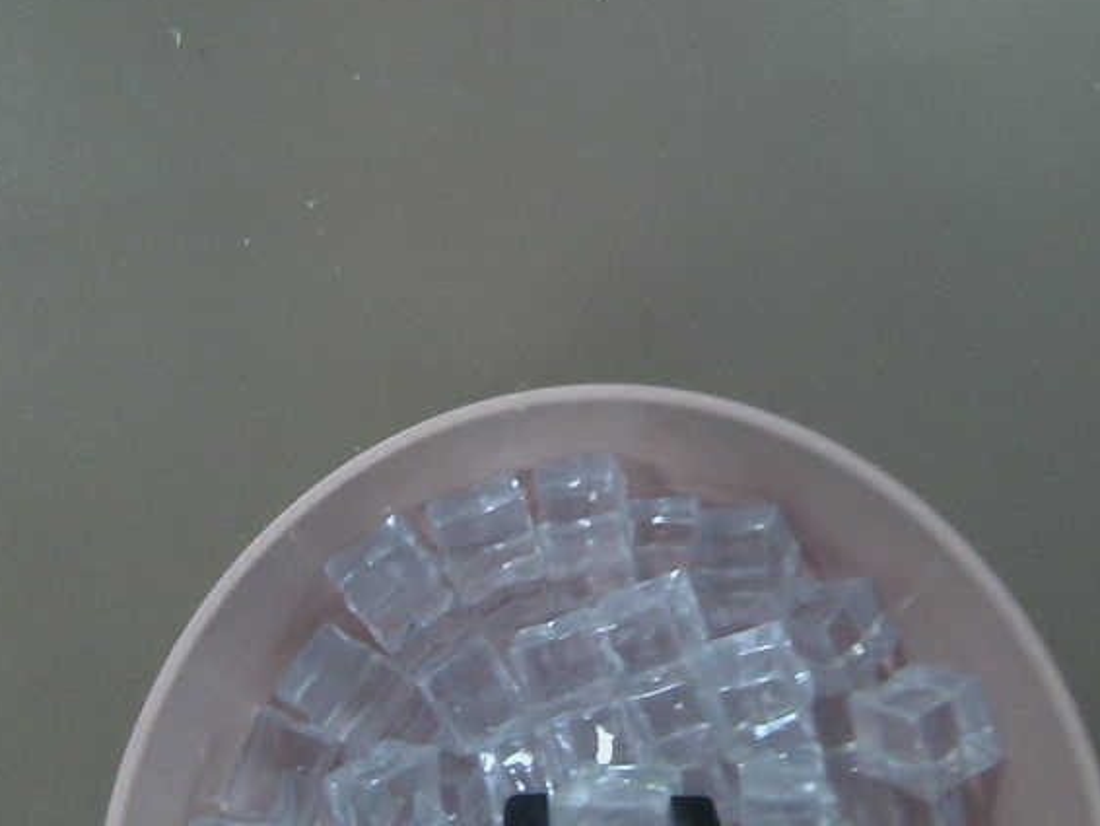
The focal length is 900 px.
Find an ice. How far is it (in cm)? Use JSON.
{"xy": [924, 729], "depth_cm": 20.0}
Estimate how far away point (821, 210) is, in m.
0.302
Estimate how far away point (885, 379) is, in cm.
28.8
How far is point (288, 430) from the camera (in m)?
0.292
